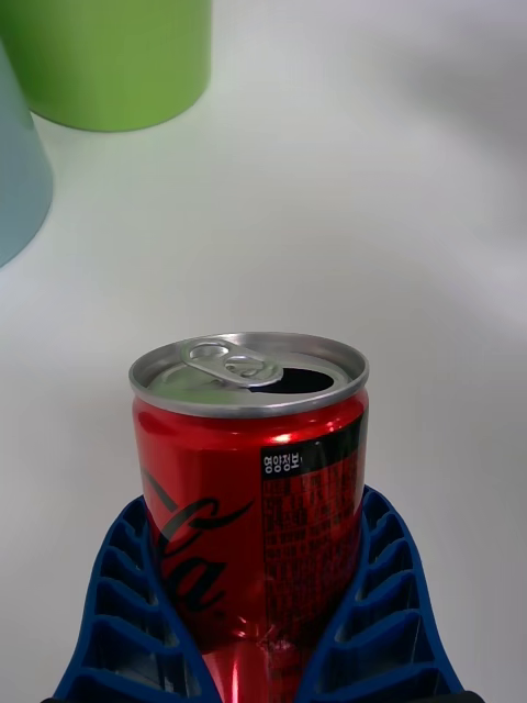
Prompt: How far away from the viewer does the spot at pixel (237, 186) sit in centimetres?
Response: ~28.5cm.

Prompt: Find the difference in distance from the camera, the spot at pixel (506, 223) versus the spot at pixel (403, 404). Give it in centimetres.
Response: ~6.2cm.

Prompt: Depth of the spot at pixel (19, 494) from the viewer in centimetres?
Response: ~20.0cm.

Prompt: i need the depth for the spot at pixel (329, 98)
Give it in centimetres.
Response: ~33.0cm.

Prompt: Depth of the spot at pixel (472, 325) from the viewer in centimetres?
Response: ~26.4cm.

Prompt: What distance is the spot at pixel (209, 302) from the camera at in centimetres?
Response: ~25.0cm.

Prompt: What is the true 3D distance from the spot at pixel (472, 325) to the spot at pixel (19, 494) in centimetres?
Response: ~26.5cm.

